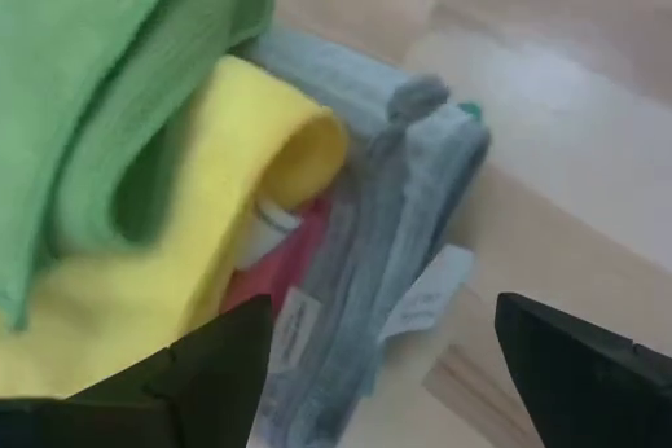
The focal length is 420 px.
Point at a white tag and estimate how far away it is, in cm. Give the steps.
Location: (418, 310)
Opposite edges: (402, 332), (463, 248)
Size in the image = √((463 − 402)² + (332 − 248)²) = 104 px
Physical size ≈ 4.0 cm
Depth = focal length × physical size ÷ size in the image = 420 × 4.0 ÷ 104 = 16.2 cm
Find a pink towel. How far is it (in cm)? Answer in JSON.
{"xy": [275, 273], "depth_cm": 11.6}
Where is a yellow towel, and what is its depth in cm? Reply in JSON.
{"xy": [117, 304], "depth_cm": 11.0}
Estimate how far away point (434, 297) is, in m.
0.154
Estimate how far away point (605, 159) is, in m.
0.150
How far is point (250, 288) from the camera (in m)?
0.114
